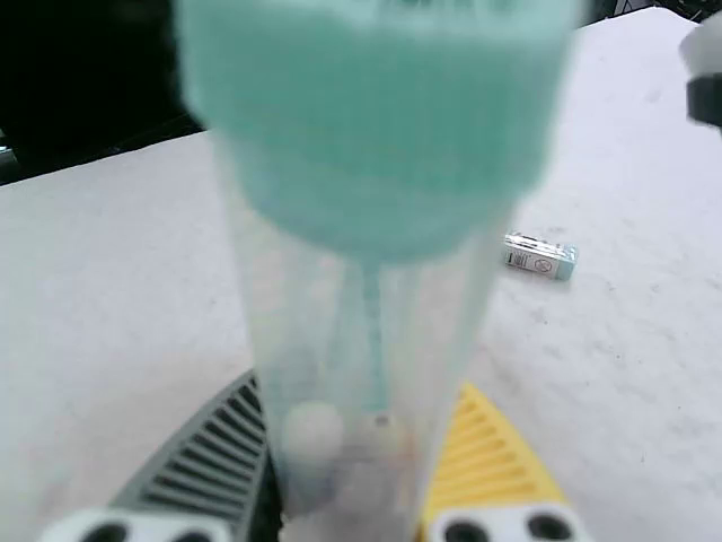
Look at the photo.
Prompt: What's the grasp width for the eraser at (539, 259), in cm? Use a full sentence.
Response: The physical width of the eraser at (539, 259) comes out to 2.0 cm.

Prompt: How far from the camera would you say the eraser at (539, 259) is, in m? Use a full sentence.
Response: The camera is separated from the eraser at (539, 259) by 0.308 m.

